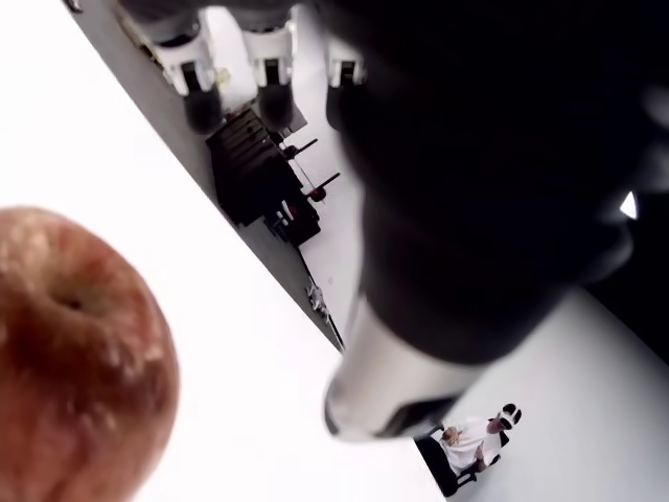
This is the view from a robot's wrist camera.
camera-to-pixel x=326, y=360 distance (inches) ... 22.0
